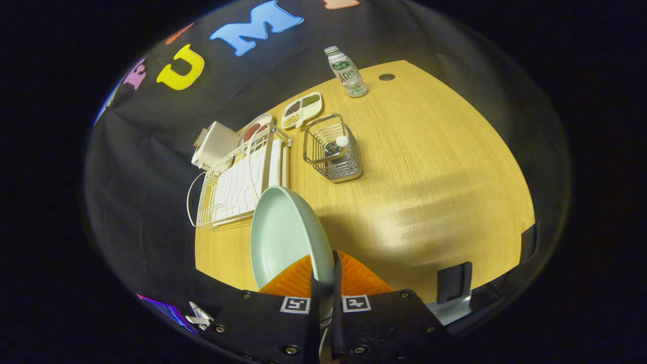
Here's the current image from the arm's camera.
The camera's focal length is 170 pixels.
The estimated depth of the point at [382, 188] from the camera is 26.4 centimetres.
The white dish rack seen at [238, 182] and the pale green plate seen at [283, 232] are 36.4 centimetres apart.
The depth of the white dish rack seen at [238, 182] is 47.7 centimetres.
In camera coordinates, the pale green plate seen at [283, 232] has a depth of 21.0 centimetres.
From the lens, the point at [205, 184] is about 52.3 centimetres away.
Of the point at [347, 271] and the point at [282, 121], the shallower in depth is the point at [347, 271].
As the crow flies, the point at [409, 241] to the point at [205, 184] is 68.5 centimetres.
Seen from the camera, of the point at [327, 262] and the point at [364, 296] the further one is the point at [327, 262].
